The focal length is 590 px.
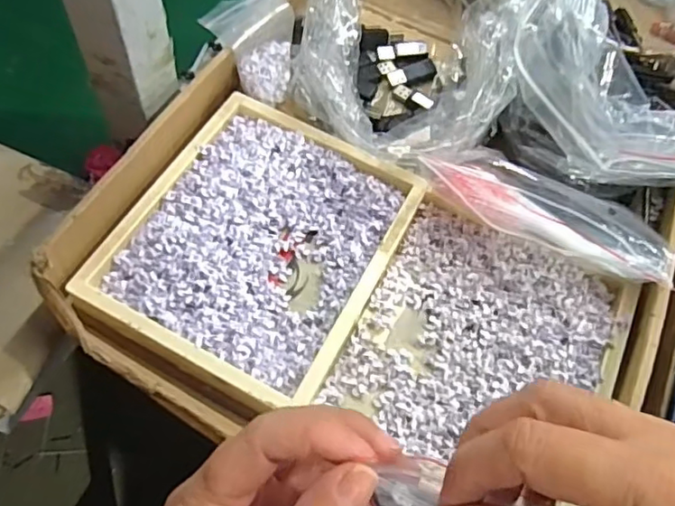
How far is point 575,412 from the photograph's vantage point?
0.19 m

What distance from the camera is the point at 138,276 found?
37.5 cm

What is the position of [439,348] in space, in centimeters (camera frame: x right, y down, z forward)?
(6.6, 6.1, 38.6)

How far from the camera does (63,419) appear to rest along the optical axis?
3.598 feet

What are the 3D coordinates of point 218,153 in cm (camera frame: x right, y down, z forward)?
(-8.6, -7.2, 42.6)

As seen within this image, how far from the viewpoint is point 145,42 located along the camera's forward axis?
0.37m

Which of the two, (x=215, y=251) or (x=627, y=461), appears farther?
(x=215, y=251)

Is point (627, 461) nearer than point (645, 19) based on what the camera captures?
Yes

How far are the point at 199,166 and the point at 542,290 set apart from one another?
0.25 meters

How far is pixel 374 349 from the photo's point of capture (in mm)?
380

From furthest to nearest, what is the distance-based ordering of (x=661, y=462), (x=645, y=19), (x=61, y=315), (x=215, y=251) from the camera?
(x=645, y=19), (x=215, y=251), (x=61, y=315), (x=661, y=462)

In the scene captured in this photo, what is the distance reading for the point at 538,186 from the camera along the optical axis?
1.262 ft

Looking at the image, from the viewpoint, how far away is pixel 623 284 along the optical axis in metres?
0.40

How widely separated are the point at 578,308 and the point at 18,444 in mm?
1016

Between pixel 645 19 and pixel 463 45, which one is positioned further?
pixel 645 19

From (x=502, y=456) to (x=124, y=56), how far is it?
0.31m

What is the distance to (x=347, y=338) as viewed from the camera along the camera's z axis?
1.239 ft

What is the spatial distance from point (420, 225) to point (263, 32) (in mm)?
195

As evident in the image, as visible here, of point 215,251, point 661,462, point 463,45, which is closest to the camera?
point 661,462

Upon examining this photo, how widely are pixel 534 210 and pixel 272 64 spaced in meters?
0.23

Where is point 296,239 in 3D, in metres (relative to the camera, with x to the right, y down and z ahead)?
(-0.029, -0.009, 0.415)

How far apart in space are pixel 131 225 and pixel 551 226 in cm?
27.6

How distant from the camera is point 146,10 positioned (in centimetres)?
35.6
